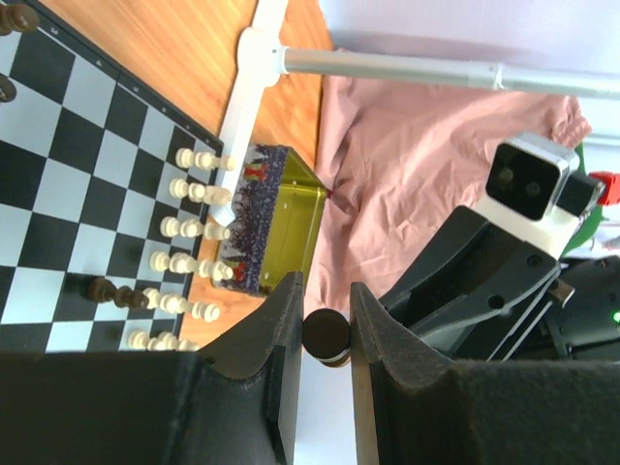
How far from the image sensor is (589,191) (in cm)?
22.5

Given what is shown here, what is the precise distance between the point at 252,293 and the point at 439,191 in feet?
1.27

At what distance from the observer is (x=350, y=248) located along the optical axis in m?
0.72

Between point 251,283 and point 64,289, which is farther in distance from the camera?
point 251,283

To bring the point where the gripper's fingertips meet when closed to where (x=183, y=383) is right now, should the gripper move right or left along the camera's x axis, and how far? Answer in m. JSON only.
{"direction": "left", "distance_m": 0.016}

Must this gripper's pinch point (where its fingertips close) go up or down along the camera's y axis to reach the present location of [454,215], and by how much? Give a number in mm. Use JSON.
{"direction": "up", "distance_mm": 30}

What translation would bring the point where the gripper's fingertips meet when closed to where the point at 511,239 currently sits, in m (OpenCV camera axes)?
(0.110, -0.016, 0.086)

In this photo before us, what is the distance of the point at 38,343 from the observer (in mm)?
254

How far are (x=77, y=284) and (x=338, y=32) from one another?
602mm

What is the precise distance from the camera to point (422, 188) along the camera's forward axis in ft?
2.27

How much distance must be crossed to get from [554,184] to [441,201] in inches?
18.15

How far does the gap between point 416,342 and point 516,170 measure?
0.641 feet

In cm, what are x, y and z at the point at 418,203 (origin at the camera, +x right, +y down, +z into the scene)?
(18.1, -4.8, 69.2)

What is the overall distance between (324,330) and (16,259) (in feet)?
0.63

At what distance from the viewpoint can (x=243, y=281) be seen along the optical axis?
44.3 centimetres

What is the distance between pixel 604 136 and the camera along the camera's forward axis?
76.1 centimetres

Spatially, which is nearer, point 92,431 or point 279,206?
point 92,431

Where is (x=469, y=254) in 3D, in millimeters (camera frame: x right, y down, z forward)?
(94, 13, 241)

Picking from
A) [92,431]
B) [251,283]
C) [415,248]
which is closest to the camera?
[92,431]

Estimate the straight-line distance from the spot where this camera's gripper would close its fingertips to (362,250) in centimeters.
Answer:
57.9

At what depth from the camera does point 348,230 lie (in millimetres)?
731

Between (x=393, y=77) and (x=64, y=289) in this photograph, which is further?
(x=393, y=77)

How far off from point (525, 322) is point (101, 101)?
0.957 ft

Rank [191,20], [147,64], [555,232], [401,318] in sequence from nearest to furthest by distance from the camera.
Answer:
[401,318], [555,232], [147,64], [191,20]

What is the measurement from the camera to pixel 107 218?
0.29 m

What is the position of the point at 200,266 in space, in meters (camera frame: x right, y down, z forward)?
(-0.091, 0.029, 0.352)

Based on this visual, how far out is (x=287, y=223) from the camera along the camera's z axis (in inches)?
24.41
